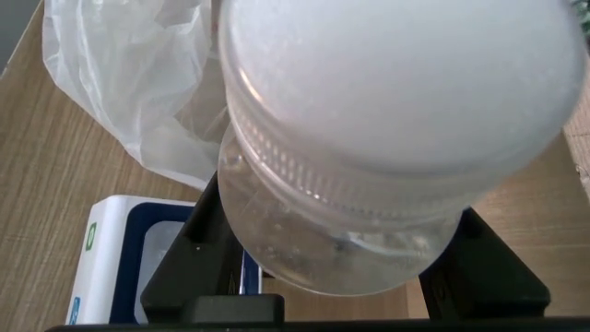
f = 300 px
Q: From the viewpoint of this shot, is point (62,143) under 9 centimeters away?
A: No.
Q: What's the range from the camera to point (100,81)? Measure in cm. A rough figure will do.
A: 19 centimeters from the camera.
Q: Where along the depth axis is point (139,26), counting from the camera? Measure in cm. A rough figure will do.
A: I'd say 21 centimeters.
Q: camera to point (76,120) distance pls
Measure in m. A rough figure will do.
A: It's roughly 0.24 meters from the lens.
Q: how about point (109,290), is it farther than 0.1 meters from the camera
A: Yes.
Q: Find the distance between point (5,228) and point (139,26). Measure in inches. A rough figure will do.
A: It comes to 6 inches.
